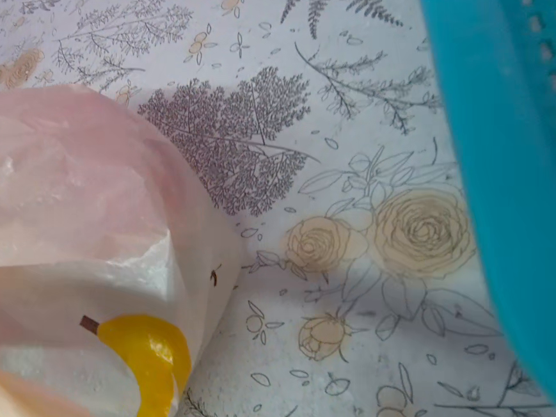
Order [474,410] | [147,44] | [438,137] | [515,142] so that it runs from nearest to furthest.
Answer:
[515,142]
[474,410]
[438,137]
[147,44]

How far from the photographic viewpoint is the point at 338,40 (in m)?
0.26

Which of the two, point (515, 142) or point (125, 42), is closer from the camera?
point (515, 142)

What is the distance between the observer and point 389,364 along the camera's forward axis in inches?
6.94

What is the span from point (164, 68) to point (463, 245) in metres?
0.21

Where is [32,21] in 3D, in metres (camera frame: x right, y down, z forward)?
(-0.248, -0.180, 0.403)

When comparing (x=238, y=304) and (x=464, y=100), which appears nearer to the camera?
(x=464, y=100)

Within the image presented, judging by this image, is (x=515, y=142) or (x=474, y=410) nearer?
(x=515, y=142)

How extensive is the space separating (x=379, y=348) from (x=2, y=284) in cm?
14.0

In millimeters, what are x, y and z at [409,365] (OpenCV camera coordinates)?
(46, 55, 174)

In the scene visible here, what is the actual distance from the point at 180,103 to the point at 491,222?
0.23 m

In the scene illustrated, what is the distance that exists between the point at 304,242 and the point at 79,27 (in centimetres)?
29.7

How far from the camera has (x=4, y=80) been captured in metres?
0.38

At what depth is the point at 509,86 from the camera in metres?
0.09

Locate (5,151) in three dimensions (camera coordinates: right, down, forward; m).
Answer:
(-0.086, -0.018, 0.121)

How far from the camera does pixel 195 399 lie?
18.7cm

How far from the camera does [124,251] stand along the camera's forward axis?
12.7cm

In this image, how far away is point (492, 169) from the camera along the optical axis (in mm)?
88

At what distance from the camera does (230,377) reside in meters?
0.19

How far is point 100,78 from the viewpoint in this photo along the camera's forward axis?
32.1cm

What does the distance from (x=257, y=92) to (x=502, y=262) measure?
20.0 cm

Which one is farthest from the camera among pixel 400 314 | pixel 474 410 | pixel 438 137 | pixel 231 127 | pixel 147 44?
pixel 147 44

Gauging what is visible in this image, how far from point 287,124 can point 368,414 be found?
0.14 meters
